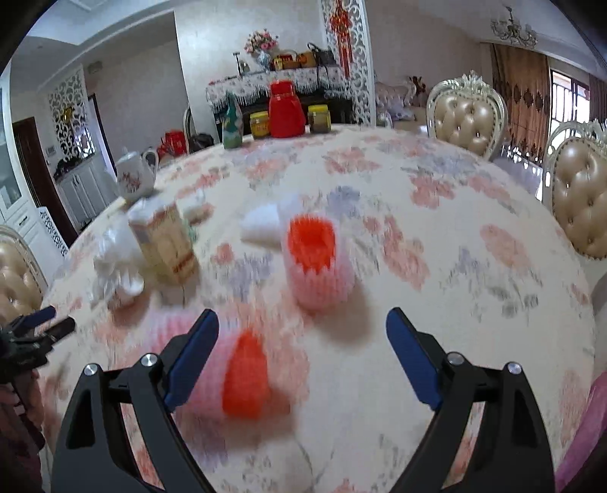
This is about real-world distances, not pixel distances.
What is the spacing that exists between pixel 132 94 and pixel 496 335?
4505mm

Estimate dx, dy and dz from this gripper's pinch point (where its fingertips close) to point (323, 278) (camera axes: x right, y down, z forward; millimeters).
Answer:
(15, -12, 64)

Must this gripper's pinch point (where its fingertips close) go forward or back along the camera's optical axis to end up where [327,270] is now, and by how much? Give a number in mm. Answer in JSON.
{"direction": "forward", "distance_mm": 60}

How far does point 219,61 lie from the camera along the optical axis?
193.3 centimetres

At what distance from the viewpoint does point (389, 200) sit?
381mm

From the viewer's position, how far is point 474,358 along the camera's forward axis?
152 millimetres

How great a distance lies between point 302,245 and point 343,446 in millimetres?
172

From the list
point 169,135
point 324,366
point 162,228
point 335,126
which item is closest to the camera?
point 324,366

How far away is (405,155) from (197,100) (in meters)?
2.638

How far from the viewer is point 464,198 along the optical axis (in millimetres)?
365

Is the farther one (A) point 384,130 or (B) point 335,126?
(B) point 335,126

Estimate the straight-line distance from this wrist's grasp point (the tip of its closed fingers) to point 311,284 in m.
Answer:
0.072

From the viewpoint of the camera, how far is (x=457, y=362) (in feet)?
0.209

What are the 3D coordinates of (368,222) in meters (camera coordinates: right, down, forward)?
(0.096, -0.039, 0.335)

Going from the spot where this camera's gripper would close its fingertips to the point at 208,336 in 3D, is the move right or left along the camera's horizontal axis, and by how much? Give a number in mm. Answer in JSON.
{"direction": "left", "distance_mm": 46}

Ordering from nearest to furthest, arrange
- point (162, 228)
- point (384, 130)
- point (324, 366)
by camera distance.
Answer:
point (324, 366) < point (162, 228) < point (384, 130)

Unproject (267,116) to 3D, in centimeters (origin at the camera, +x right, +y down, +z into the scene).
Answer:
(-14.8, -53.8, 83.3)

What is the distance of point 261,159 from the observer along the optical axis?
0.648 metres

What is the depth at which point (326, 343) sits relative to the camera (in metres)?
0.197

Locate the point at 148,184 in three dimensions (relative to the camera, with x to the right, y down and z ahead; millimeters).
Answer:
(-464, -193, 566)

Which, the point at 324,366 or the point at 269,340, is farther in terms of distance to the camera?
the point at 269,340

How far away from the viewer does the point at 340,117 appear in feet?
7.892

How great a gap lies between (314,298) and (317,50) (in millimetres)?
3029

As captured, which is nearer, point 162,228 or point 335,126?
point 162,228

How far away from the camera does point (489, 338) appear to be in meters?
0.162

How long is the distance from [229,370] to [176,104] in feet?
13.058

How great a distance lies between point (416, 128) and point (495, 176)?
2493 mm
